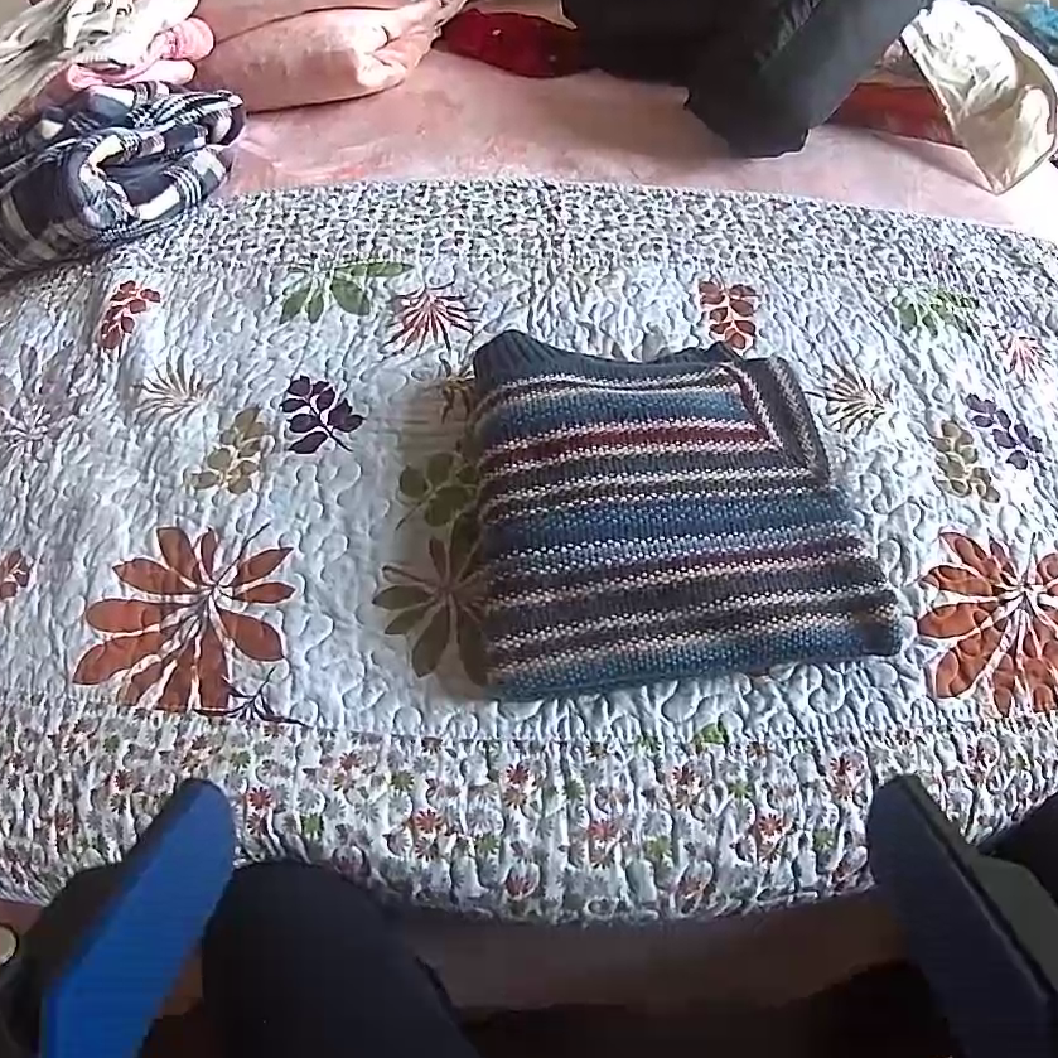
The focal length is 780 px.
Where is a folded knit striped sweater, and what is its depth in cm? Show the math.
Location: (667, 517)
Opposite edges: (462, 519), (843, 491)
Apparent span = √((843 - 462)² + (519 - 491)²) = 382 px
Actual span ≈ 25.9 cm
Depth = focal length · actual span / apparent span = 780 · 25.9 / 382 = 52.9 cm
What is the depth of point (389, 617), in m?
0.511
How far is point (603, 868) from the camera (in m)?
0.424
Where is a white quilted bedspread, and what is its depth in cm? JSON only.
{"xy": [144, 454], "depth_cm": 58.6}
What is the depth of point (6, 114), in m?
0.614
